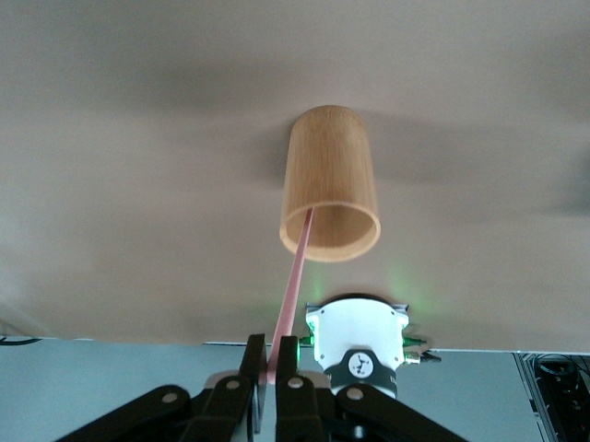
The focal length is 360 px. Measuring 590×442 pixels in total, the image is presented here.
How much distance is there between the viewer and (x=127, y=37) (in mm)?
301

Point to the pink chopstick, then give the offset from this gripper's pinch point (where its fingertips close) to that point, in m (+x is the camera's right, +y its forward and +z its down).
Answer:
(293, 277), offset (0.009, 0.059, -0.025)

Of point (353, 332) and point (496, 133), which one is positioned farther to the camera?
point (353, 332)

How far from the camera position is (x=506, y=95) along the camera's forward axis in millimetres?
321

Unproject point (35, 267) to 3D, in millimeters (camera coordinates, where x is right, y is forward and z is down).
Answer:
(-450, 608, 78)

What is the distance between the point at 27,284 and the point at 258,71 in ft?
2.07

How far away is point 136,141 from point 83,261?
0.31 metres

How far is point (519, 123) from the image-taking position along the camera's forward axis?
1.124 feet

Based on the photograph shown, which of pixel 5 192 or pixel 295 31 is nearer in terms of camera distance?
pixel 295 31

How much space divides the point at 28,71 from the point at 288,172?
0.857 feet

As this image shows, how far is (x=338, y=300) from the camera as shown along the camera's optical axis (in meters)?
0.62

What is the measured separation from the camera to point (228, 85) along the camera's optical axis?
0.33m

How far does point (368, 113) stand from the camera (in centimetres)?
34.5

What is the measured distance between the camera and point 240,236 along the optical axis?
507 millimetres

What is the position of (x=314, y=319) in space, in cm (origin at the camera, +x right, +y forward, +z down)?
(3.2, 65.0, 17.6)

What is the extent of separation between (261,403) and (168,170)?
339 millimetres

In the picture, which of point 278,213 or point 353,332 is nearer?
point 278,213

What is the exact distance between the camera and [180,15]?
285mm
